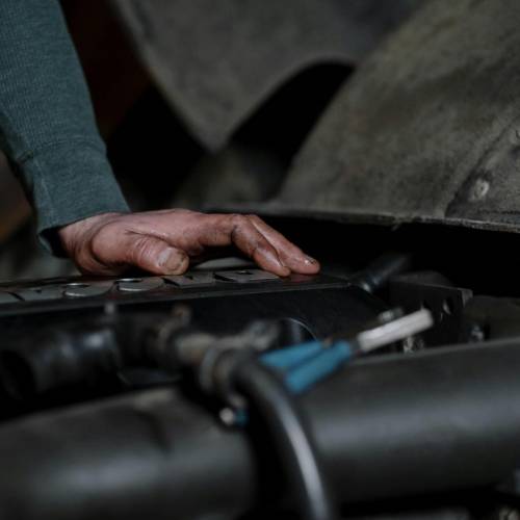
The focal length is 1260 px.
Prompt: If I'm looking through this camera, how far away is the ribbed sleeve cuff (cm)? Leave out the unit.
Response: 90.8

